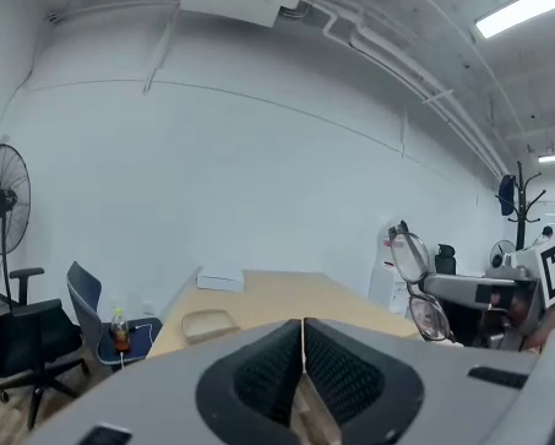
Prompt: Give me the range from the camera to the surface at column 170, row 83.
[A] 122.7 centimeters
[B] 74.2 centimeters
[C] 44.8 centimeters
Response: [A] 122.7 centimeters

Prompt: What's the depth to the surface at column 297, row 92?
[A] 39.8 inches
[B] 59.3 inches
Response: [B] 59.3 inches

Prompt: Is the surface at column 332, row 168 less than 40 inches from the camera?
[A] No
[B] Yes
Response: [A] No

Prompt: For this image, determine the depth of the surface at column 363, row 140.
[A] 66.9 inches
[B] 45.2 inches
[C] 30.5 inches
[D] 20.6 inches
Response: [A] 66.9 inches

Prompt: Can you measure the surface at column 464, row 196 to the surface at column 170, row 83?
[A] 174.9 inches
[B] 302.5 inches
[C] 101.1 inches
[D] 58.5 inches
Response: [A] 174.9 inches

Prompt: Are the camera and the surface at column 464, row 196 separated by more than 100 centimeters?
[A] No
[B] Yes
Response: [B] Yes

